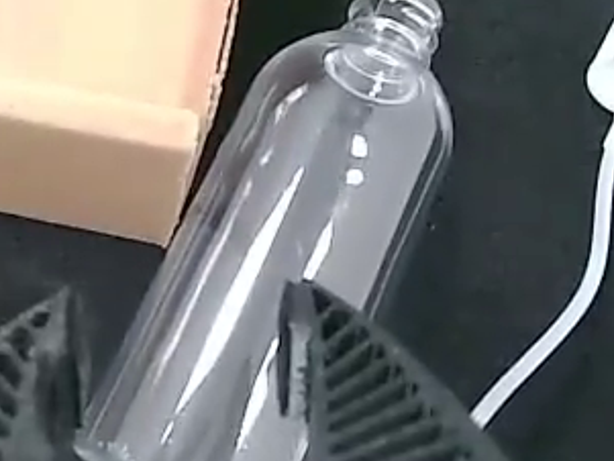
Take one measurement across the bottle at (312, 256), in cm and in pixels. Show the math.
Physical size ≈ 3.8 cm
Edges: (191, 203), (386, 288)
Apparent size = √((386 - 191)² + (288 - 203)²) = 213 px
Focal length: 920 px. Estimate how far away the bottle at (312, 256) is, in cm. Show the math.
Distance = focal length × physical size / apparent size = 920 × 3.8 / 213 = 16.4 cm
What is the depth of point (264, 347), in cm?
15.4
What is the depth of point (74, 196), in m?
0.175
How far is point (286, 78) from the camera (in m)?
0.176
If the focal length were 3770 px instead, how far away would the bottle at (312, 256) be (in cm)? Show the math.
Distance = focal length × physical size / apparent size = 3770 × 3.8 / 213 = 67.3 cm
